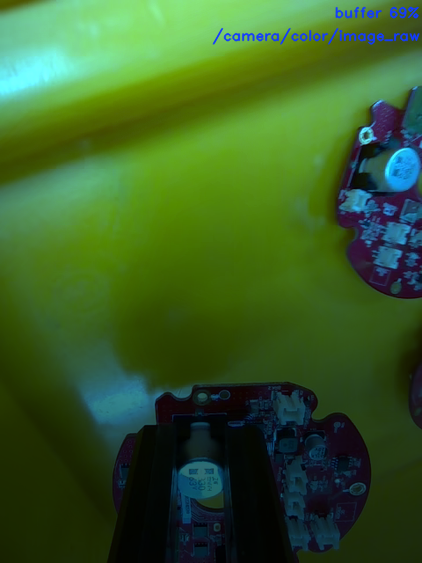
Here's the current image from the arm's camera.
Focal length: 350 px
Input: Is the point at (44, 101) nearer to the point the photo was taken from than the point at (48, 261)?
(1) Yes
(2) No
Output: (1) Yes
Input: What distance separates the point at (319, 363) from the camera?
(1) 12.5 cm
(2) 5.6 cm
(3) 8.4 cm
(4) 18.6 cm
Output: (4) 18.6 cm
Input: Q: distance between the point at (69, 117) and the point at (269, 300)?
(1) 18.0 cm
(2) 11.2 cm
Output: (2) 11.2 cm
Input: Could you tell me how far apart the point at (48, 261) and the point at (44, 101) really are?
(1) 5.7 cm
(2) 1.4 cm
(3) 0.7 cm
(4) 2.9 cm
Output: (1) 5.7 cm
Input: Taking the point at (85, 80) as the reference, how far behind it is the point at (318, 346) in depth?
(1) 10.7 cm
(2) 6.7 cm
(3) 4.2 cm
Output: (2) 6.7 cm
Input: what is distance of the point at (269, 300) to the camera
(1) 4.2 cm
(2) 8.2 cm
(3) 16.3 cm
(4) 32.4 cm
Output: (3) 16.3 cm
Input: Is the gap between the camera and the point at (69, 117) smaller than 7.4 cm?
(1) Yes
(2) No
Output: (2) No
